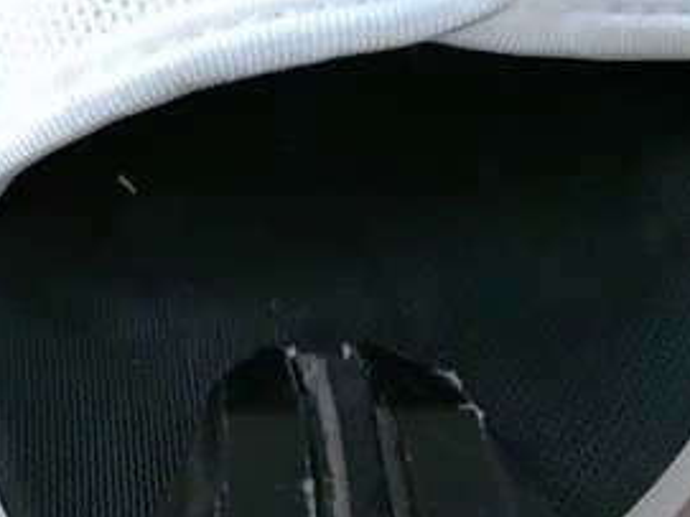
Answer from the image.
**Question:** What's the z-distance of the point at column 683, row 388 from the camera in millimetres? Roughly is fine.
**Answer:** 110 millimeters

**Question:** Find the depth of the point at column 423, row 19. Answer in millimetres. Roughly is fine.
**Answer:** 97 millimeters

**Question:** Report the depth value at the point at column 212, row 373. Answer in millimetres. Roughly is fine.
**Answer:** 109 millimeters

